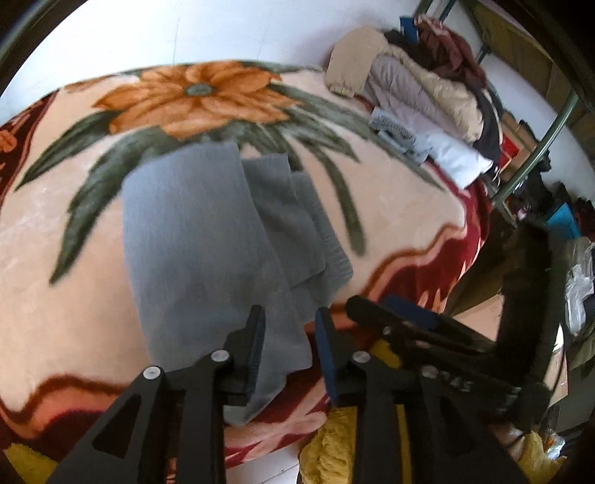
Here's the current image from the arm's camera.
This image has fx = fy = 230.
<question>Hey, which is nearer the camera, the spot at pixel (397,100) or the pants at (208,238)?</question>
<answer>the pants at (208,238)</answer>
<question>Determine whether the spot at pixel (434,295) is positioned at a distance of less than 8.3 in from the camera. (Y/N)</question>
<answer>N</answer>
<question>From the camera's point of view, is the spot at pixel (457,244) or the spot at pixel (201,207) farther away?</question>
<answer>the spot at pixel (457,244)</answer>
<question>Please tell me the depth of the spot at pixel (179,185) as seen from the camera. In inches, please.</question>
<answer>6.4 in</answer>
<question>what's the real distance the pants at (208,238) to the spot at pixel (179,185)
In inches, please.</question>
<answer>2.1 in</answer>
